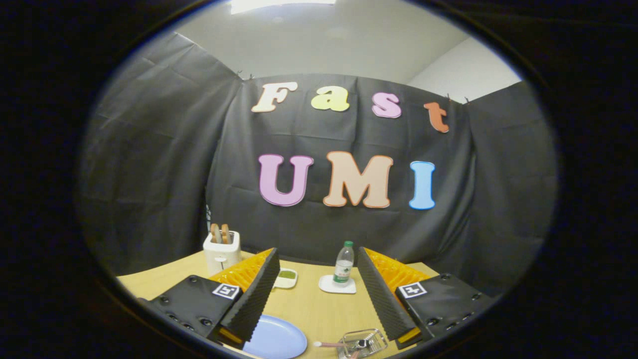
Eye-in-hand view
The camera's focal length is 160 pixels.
Query: Estimate depth: the spot at (288, 294). Use inches. No need to be exact.
Result: 17 inches
Query: Depth estimate for the white coaster @ (330, 285), please. Use inches. No need to be exact.
Result: 20 inches
Query: Measured from the camera, is the spot at (403, 231) farther than the small white dish @ (286, 281)?
Result: yes
Query: Is it the spot at (389, 77) or the white toaster @ (222, 252) that's closer to the camera?
Result: the white toaster @ (222, 252)
Query: Does the spot at (320, 127) lie farther from the camera than the wooden table @ (319, 304)?
Result: yes
Query: 50 inches — is the spot at (197, 257) closer than that to the camera?
Result: yes
